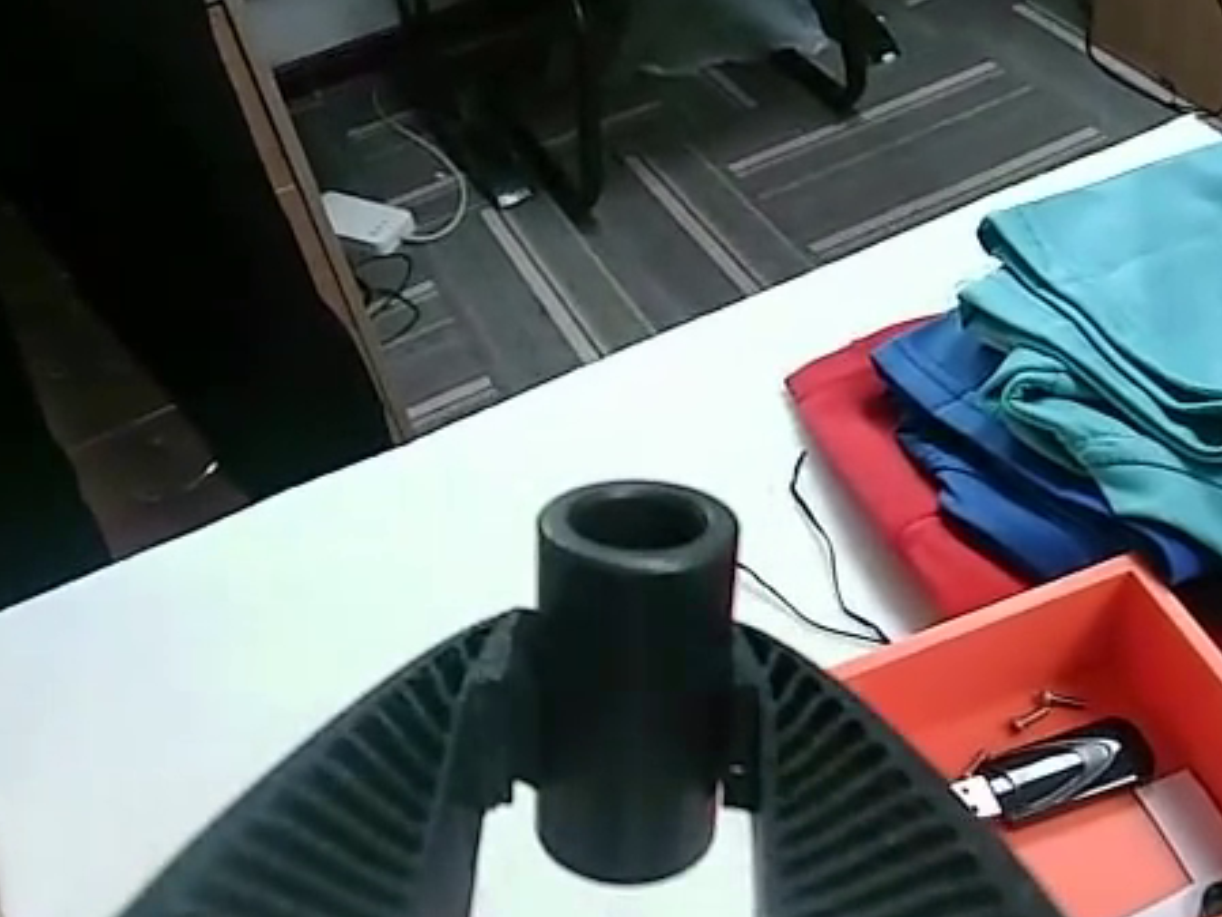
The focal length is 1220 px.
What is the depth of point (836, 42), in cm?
217.2
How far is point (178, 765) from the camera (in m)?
0.407
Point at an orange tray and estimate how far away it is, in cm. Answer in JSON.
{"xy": [1098, 855], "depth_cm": 34.0}
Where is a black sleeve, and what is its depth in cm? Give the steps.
Location: (635, 673)
Edges: (634, 883), (638, 483)
Span in the image = sqrt((638 - 634)^2 + (883 - 483)^2) = 400 px
True span ≈ 4.4 cm
Distance from the camera = focal length * true span / span in the image = 1220 * 4.4 / 400 = 13.4 cm
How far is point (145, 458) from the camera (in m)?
1.396
